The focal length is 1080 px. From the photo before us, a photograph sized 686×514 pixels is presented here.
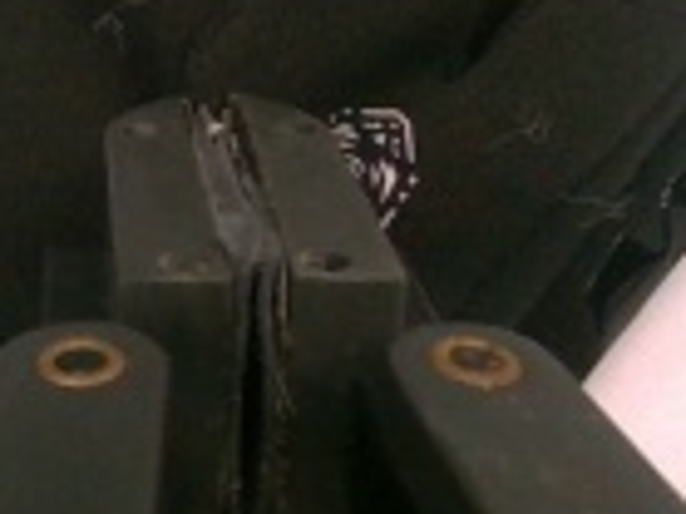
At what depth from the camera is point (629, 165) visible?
0.441 ft

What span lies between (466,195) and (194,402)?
6.2 cm

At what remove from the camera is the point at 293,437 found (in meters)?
0.080

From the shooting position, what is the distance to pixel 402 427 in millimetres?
71

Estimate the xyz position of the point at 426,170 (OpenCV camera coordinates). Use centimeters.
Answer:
(0.9, -1.1, 13.4)

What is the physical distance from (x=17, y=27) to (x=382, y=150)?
0.063 metres

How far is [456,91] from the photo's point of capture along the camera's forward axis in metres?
0.135

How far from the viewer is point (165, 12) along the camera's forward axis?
0.497 feet

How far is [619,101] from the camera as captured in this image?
13.2cm

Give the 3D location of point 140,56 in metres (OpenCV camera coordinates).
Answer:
(-0.030, -0.029, 0.154)

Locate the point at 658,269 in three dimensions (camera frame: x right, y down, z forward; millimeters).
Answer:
(39, 1, 148)

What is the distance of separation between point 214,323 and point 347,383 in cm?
1.0

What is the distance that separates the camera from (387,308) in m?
0.079

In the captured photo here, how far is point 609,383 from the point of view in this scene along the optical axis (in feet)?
0.492

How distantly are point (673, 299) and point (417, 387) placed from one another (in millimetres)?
97

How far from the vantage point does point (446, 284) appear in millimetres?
131
